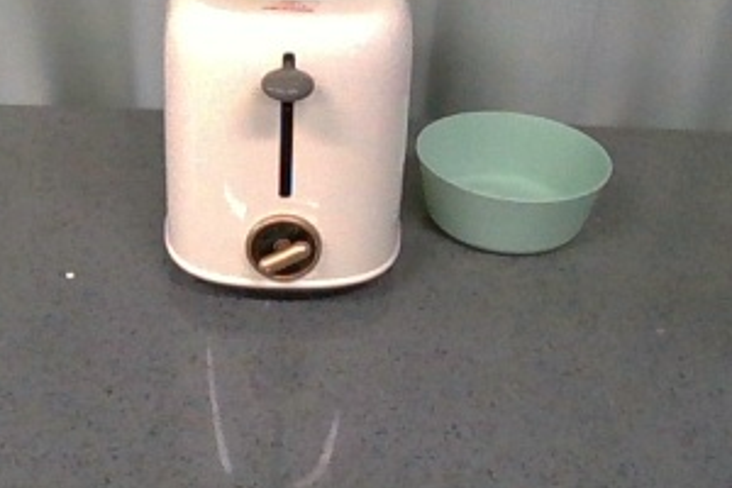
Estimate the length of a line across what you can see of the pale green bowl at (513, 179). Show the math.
Real span: about 11.5 cm
Edge pixels: (423, 183), (606, 183)
Apparent span = 606 - 423 = 183 px
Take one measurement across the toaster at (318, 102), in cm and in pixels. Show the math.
Real span: about 12.2 cm
Edge pixels: (164, 102), (406, 102)
Apparent span = 406 - 164 = 242 px
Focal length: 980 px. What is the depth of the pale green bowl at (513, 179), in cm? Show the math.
Distance from the camera = focal length * real span / apparent span = 980 * 11.5 / 183 = 61.6 cm
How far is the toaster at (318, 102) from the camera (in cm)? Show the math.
Distance from the camera = focal length * real span / apparent span = 980 * 12.2 / 242 = 49.4 cm
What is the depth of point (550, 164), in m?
0.653
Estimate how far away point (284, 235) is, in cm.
50.7
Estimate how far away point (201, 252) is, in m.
0.527
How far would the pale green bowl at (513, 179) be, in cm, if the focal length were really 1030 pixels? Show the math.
Distance from the camera = focal length * real span / apparent span = 1030 * 11.5 / 183 = 64.7 cm
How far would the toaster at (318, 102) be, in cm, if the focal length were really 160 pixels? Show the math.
Distance from the camera = focal length * real span / apparent span = 160 * 12.2 / 242 = 8.1 cm
